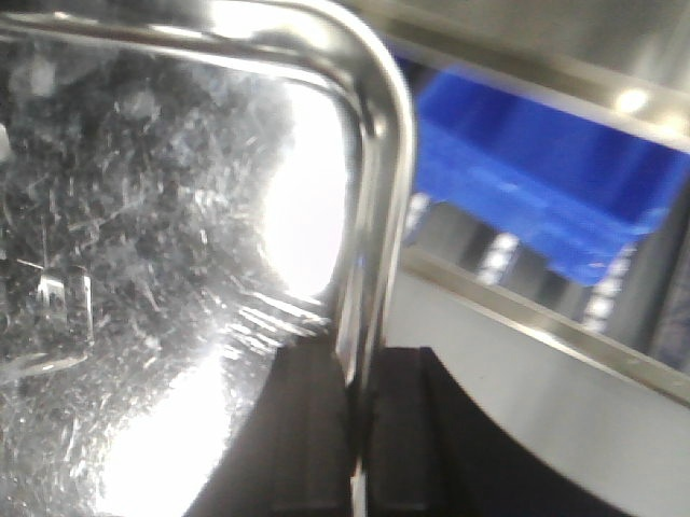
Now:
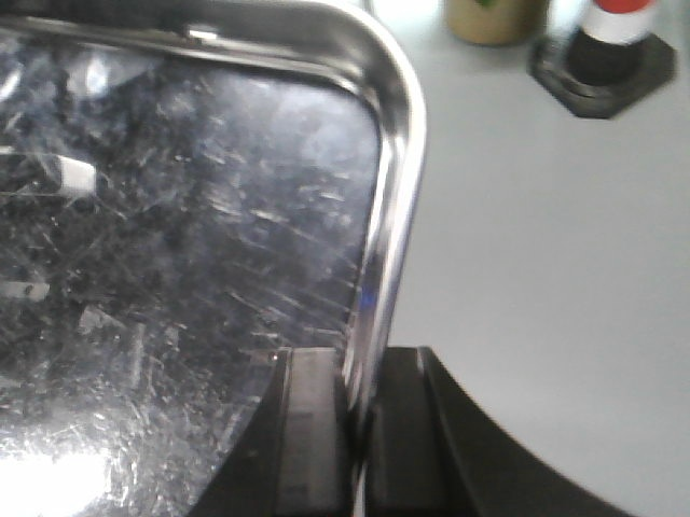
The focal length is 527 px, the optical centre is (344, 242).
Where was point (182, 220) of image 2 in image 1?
[153, 226]
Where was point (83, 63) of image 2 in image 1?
[25, 59]
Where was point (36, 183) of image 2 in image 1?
out of view
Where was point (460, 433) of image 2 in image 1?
on the gripper
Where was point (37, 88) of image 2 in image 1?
out of view
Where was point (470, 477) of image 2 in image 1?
on the gripper
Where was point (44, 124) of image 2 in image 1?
out of view
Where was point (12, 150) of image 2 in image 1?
out of view
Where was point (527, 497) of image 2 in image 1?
on the gripper
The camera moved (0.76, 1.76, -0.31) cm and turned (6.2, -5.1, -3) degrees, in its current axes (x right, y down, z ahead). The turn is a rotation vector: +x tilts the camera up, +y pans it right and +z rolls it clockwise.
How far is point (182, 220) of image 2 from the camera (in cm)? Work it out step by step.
In image 1: (153, 226)
Lens distortion: small
Without the rotation = (153, 226) rotated by (-6.2, 5.1, 3) degrees = (204, 274)
Disparity in y = 274 - 220 = 54 px
Pixels from centre = 274 - 242 = 32 px
Depth = (focal length × move down - pixels from centre × move ahead) / disparity = (527 × 1.76 - 32 × (-0.31)) / 54 = (927.52 - (-9.92)) / 54 = 937.44 / 54 = 17.4 cm
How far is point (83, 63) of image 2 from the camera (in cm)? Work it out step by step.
In image 1: (25, 59)
Lens distortion: small
Without the rotation = (25, 59) rotated by (-6.2, 5.1, 3) degrees = (102, 114)
Disparity in y = 114 - 63 = 51 px
Pixels from centre = 114 - 242 = -128 px
Depth = (focal length × move down - pixels from centre × move ahead) / disparity = (527 × 1.76 - (-128) × (-0.31)) / 51 = (927.52 - 39.68) / 51 = 887.84 / 51 = 17.4 cm
